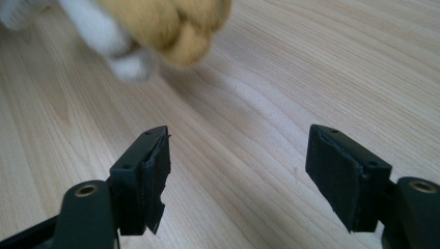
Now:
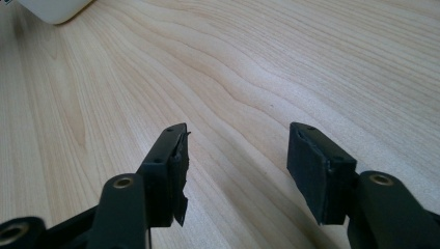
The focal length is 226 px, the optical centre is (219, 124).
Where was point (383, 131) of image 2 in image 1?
[311, 105]
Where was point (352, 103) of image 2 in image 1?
[292, 86]
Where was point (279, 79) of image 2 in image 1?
[241, 69]
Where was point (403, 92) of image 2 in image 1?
[324, 80]
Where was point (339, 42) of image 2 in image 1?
[285, 44]
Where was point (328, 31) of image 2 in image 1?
[277, 37]
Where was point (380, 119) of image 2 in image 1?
[309, 97]
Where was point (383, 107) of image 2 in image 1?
[312, 89]
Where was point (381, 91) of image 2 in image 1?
[311, 79]
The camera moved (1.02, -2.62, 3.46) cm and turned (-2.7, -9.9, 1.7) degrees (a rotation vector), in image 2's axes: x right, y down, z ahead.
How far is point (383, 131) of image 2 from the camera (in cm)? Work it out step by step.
Same point in image 1: (311, 105)
Lens distortion: small
Without the rotation = (311, 105) rotated by (2.7, 9.9, -1.7) degrees = (360, 88)
Parallax in y = 88 - 131 = -43 px
Pixels from centre = 88 - 124 = -36 px
Depth = (focal length · move down - pixels from centre · move ahead) / parallax = (226 · (-2.62) - (-36) · 3.46) / (-43) = (-592.12 - (-124.56)) / (-43) = -467.56 / (-43) = 10.9 cm
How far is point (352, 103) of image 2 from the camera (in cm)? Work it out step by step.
Same point in image 1: (292, 86)
Lens distortion: small
Without the rotation = (292, 86) rotated by (2.7, 9.9, -1.7) degrees = (338, 69)
Parallax in y = 69 - 103 = -34 px
Pixels from centre = 69 - 124 = -55 px
Depth = (focal length · move down - pixels from centre · move ahead) / parallax = (226 · (-2.62) - (-55) · 3.46) / (-34) = (-592.12 - (-190.3)) / (-34) = -401.82 / (-34) = 11.8 cm
